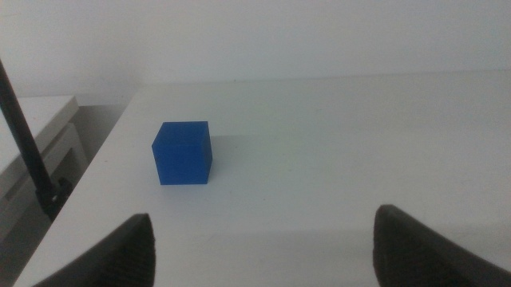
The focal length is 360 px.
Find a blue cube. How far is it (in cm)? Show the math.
Location: (181, 143)
Edge pixels: (181, 122), (182, 184)
Span in the image = sqrt((182 - 181)^2 + (184 - 122)^2) = 62 px
True span ≈ 6.7 cm
Distance from the camera = focal length * true span / span in the image = 360 * 6.7 / 62 = 38.9 cm
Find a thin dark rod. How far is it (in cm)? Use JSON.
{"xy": [11, 110], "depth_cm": 39.5}
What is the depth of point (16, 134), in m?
0.40
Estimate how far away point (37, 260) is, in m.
0.31
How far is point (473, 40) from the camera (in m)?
0.59
